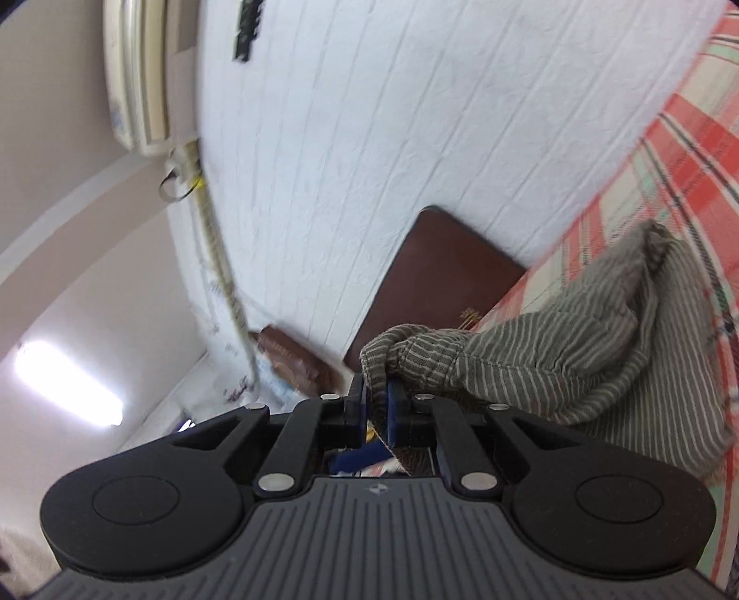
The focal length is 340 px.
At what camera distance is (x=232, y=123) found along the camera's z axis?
81.6 cm

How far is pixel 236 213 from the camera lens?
1089 mm

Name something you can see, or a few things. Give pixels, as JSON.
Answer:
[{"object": "striped garment", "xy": [577, 350]}]

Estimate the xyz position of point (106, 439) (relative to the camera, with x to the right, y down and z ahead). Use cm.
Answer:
(-198.2, 101.7, 178.9)

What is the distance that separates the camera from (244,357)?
6.906 feet

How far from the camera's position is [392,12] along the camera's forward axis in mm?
442

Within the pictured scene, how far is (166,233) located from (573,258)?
5.553ft

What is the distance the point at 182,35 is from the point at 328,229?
70.9 centimetres

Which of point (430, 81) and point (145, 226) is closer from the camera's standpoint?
point (430, 81)

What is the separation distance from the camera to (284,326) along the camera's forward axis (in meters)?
1.459

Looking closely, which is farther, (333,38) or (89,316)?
(89,316)

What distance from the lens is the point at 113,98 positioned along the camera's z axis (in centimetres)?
69.2

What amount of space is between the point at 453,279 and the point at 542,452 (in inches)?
28.42

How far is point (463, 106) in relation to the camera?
1.683 feet

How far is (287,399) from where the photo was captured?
2.240 metres

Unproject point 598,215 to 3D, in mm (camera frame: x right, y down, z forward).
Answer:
(297, -114, 395)

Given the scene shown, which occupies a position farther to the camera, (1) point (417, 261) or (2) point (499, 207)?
(1) point (417, 261)

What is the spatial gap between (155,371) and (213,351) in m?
0.546
